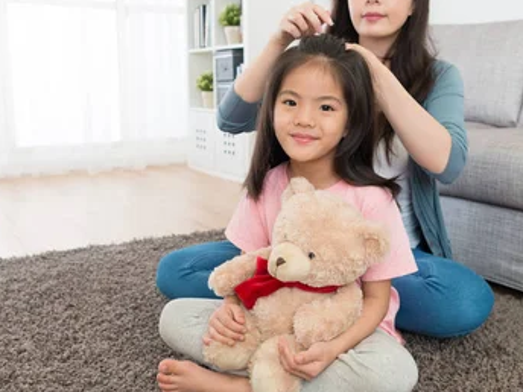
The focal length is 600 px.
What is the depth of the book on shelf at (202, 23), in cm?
374.0
